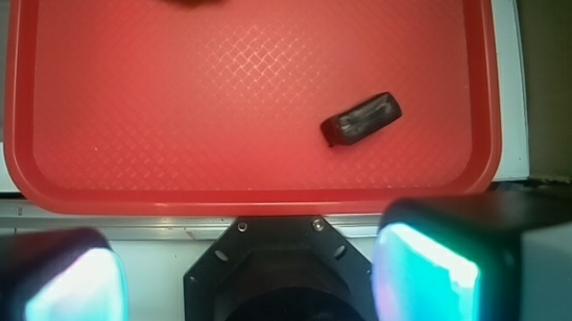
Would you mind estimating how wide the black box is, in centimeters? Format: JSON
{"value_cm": 2.4}
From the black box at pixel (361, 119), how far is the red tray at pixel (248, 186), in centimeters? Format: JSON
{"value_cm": 10.4}
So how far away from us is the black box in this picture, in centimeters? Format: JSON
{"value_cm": 25.3}
